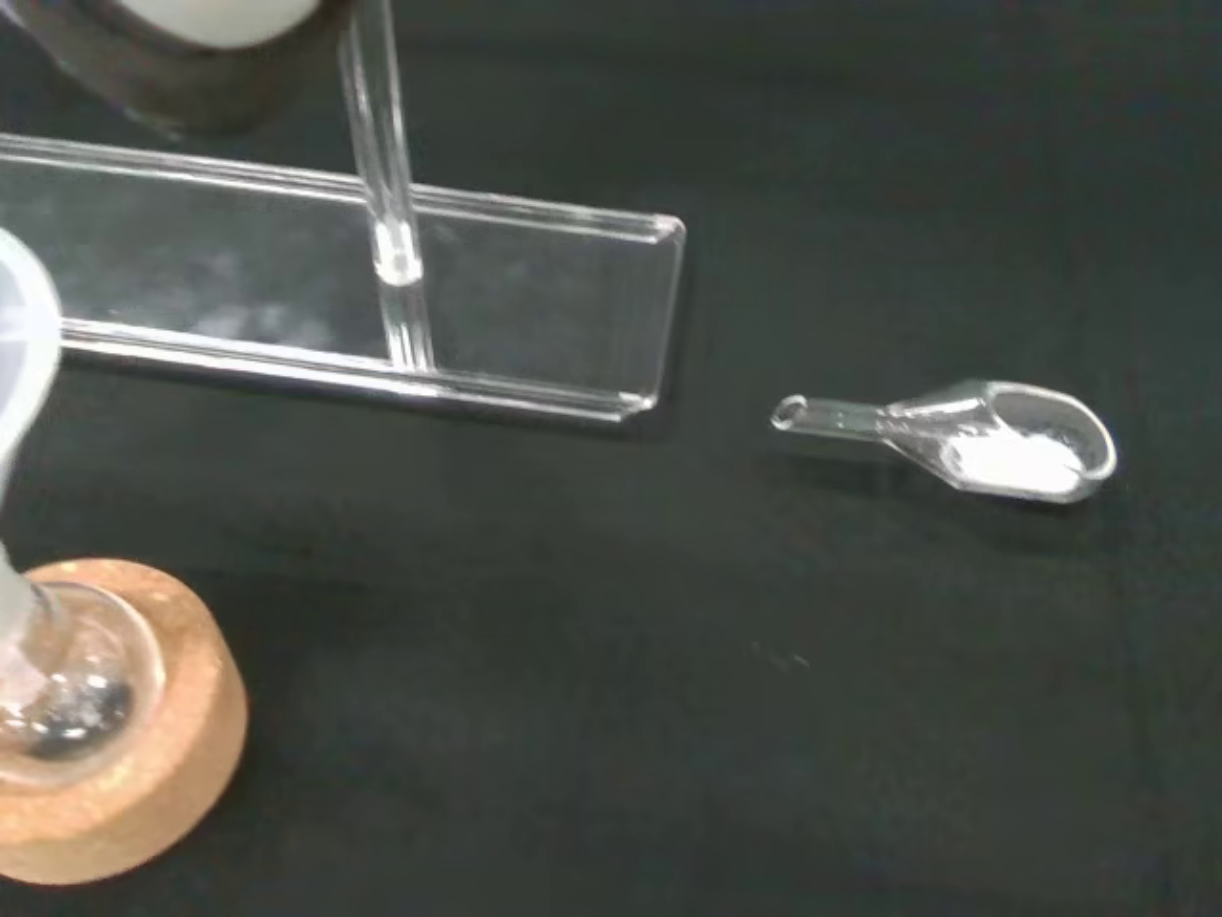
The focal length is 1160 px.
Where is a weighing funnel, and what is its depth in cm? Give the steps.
Pixel: (974, 438)
Edges: (778, 405), (1118, 456)
Size in pixels = √((1118 - 778)² + (456 - 405)²) = 344 px
True size ≈ 11.1 cm
Distance = focal length · true size / size in pixels = 1160 · 11.1 / 344 = 37.4 cm
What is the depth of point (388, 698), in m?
0.33
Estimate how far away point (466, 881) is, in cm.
30.0
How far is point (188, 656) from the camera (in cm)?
29.7
